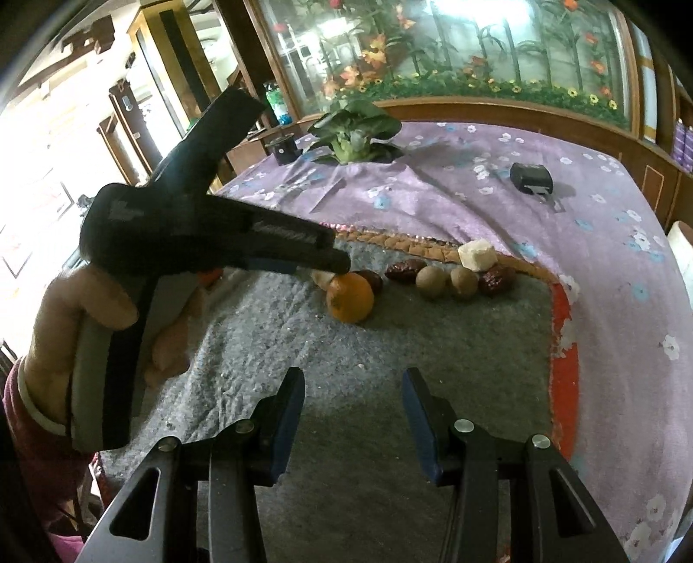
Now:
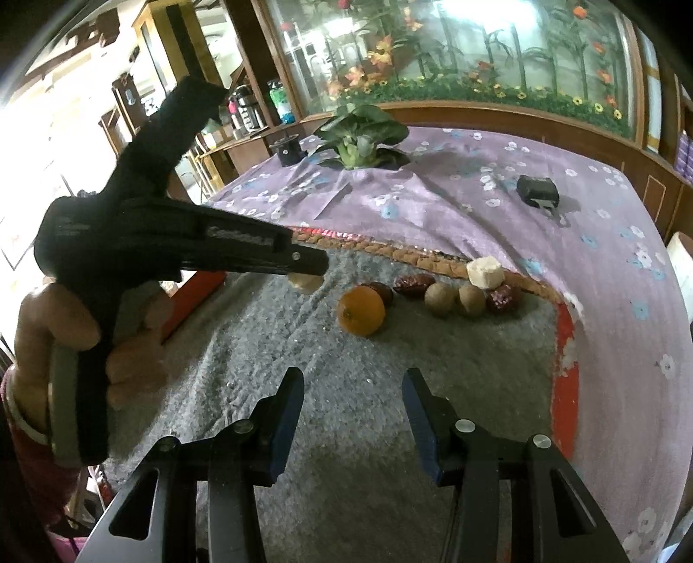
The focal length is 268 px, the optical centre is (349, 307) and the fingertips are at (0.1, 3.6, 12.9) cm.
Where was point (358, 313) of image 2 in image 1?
[347, 300]
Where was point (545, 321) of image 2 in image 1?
[540, 302]
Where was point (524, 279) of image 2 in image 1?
[518, 262]
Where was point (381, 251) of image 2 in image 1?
[373, 240]
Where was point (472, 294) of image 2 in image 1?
[464, 276]
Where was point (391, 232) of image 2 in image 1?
[384, 221]
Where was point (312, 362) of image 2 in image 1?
[305, 349]
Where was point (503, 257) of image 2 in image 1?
[497, 241]
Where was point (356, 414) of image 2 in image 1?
[347, 400]
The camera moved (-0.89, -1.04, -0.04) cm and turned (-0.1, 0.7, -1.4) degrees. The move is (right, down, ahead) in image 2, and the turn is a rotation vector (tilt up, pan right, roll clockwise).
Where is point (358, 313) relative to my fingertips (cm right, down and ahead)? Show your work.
Match in image 1: (347, 300)
Lens distortion: small
Without the rotation = (347, 300) rotated by (0.1, -0.7, 1.4) degrees = (344, 299)
Shift in x = 344 - 358 = -14 px
Pixels from centre = 344 - 349 = -5 px
Depth = (focal length * move right - pixels from centre * move ahead) / shift = (268 * (-0.89) - (-5) * (-0.04)) / (-14) = (-238.52 - 0.2) / (-14) = -238.72 / (-14) = 17.1 cm
Right of the camera = (x - centre x) * depth / focal length = (358 - 349) * 17.1 / 268 = 0.6 cm
Down from the camera = (y - centre y) * depth / focal length = (313 - 307) * 17.1 / 268 = 0.4 cm
From the fingertips = (right, down, depth) - fingertips = (0.6, 0.4, 17.1) - (0.1, 3.6, 12.9) = (0.5, -3.2, 4.2) cm
Between the fingers? no
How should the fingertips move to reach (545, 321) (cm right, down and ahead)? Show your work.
Match in image 1: (540, 302)
Lens distortion: too large to triangulate
Estimated depth ≈ 15.0 cm
Right of the camera ≈ 13.7 cm
Down from the camera ≈ 1.0 cm
From the fingertips = (right, down, depth) - fingertips = (13.7, 1.0, 15.0) - (0.1, 3.6, 12.9) = (13.6, -2.6, 2.1) cm
Between the fingers? no
